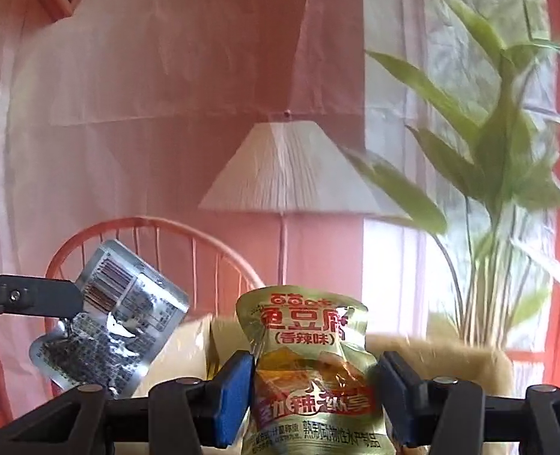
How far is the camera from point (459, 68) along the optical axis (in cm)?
54.5

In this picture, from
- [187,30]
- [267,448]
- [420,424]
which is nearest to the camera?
[420,424]

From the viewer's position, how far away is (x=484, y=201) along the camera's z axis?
55.8 centimetres

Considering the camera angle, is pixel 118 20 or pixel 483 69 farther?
pixel 118 20

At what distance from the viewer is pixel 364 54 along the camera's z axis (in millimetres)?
561

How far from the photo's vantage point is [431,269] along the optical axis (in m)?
0.582

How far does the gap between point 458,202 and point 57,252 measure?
602 mm

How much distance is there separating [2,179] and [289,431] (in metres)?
0.733

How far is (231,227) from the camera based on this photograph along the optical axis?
61.2 cm

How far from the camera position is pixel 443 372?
0.341 meters

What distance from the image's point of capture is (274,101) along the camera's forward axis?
22.94 inches

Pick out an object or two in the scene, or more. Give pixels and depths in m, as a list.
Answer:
- gold snack packet (309, 362): 0.129 m

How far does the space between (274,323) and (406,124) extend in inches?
19.03

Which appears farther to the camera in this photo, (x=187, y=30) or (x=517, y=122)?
(x=187, y=30)

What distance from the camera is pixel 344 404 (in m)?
0.118

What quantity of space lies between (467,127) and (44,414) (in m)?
0.588

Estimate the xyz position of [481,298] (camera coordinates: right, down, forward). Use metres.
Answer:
(0.275, 0.095, 0.566)

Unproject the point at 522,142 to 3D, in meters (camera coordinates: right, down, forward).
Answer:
(0.326, -0.120, 0.539)
